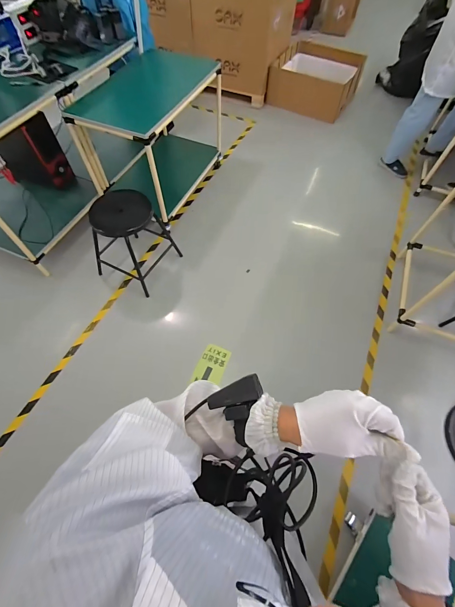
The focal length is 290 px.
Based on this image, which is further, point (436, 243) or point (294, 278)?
point (436, 243)

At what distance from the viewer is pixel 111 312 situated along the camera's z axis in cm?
165.0

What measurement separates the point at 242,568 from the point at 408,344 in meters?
1.581

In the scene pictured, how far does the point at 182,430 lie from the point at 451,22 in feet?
7.353

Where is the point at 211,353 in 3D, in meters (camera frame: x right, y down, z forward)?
(-0.086, 0.265, 1.527)

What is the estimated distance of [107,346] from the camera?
5.255ft

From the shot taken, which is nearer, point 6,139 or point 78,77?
point 6,139

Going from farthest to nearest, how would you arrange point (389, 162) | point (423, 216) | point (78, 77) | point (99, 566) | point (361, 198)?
point (361, 198) > point (389, 162) > point (423, 216) > point (78, 77) > point (99, 566)

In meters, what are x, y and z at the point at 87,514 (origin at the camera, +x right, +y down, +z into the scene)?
(-0.095, 0.143, 0.193)

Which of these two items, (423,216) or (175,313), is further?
(423,216)

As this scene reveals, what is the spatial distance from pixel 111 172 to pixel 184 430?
208.9 centimetres

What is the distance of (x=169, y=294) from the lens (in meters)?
1.761

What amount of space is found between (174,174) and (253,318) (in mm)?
1288

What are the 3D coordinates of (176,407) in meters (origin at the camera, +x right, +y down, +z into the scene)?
(-0.071, 0.143, 0.393)

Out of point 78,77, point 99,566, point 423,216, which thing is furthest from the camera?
point 423,216

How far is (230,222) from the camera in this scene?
2.324m

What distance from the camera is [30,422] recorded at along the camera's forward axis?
52.83 inches

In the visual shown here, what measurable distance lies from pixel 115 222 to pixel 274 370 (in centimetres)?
116.5

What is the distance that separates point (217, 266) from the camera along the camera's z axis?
1.864 metres

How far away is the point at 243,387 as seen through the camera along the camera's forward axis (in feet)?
1.217

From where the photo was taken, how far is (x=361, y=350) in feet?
4.868

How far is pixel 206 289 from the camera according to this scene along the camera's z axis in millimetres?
1624

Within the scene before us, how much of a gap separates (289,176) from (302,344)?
1.689m
